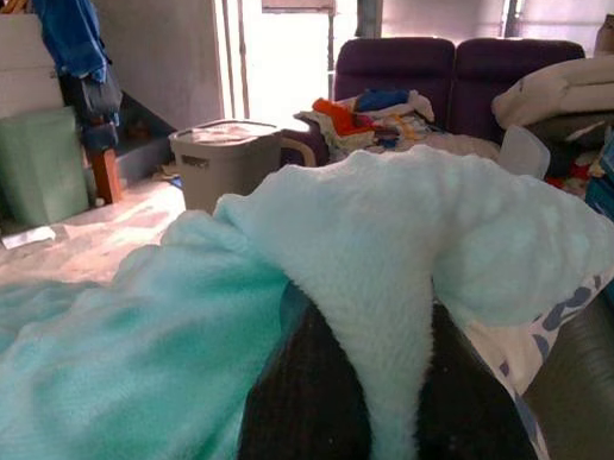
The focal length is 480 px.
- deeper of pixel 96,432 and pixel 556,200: Pixel 556,200
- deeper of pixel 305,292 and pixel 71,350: Pixel 71,350
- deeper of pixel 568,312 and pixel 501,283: Pixel 568,312
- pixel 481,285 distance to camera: 4.7 inches
